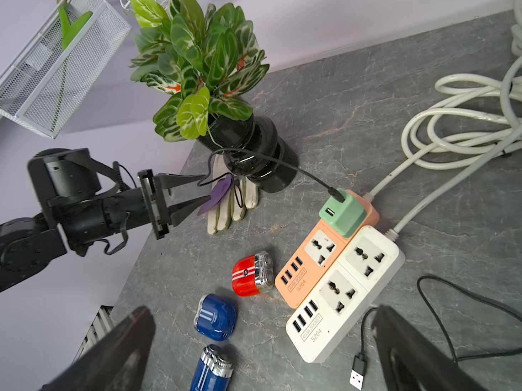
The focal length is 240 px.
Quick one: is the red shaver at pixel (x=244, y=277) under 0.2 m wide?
yep
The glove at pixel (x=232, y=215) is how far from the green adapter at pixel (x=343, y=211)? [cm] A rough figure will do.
That's roughly 26 cm.
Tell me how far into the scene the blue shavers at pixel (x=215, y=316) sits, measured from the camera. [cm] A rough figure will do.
Roughly 37 cm.
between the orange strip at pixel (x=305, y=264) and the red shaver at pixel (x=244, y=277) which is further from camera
The red shaver, by depth.
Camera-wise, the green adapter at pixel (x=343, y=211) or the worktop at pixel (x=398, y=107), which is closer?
The green adapter is closer.
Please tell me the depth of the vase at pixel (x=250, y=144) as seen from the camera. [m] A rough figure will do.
0.37 m, roughly.
